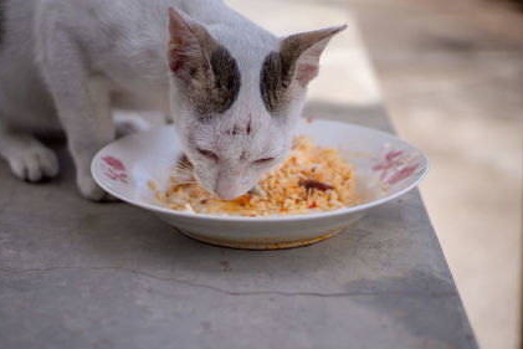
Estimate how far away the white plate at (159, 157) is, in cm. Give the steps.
Edges: (93, 178), (428, 163)
Real span ≈ 23.2 cm
Apparent span = √((428 − 93)² + (178 − 163)²) = 335 px
Focal length ≈ 1120 px
Depth = focal length × real span / apparent span = 1120 × 23.2 / 335 = 77.6 cm
